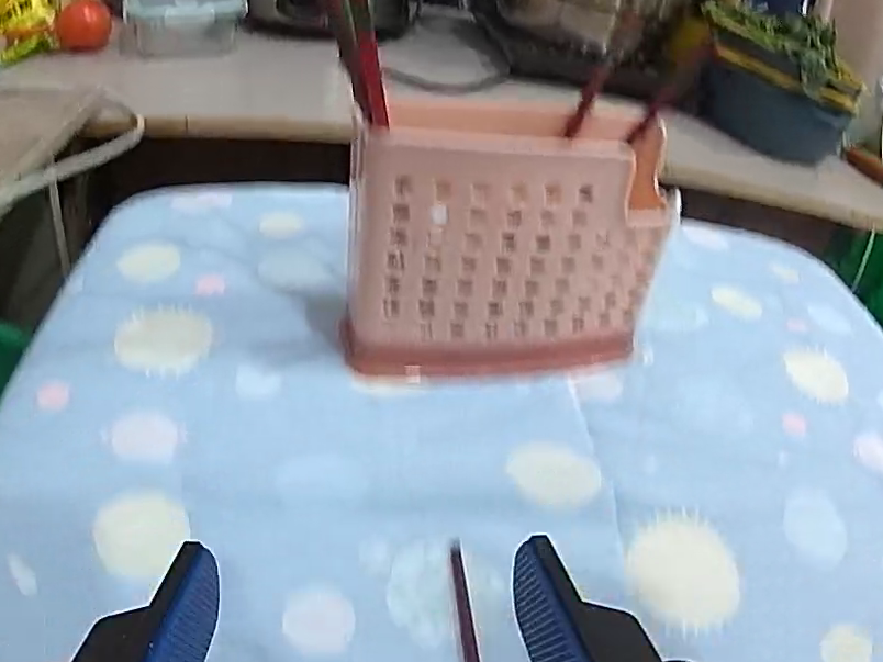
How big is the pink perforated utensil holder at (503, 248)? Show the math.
Physical size ≈ 15.5 cm
Opposite edges: (509, 372), (513, 102)
Size in pixels = sqrt((513 - 509)^2 + (372 - 102)^2) = 270 px
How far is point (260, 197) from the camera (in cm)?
54.6
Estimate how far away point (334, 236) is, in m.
0.503
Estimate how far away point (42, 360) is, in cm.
37.3
